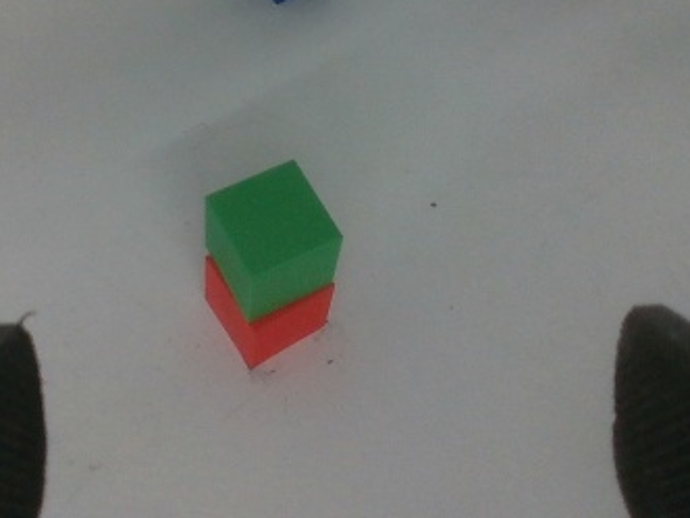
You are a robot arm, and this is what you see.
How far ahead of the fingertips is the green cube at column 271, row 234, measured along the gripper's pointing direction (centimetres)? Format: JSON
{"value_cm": 29.0}
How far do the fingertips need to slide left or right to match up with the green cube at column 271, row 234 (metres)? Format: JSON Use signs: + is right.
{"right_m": -0.016}
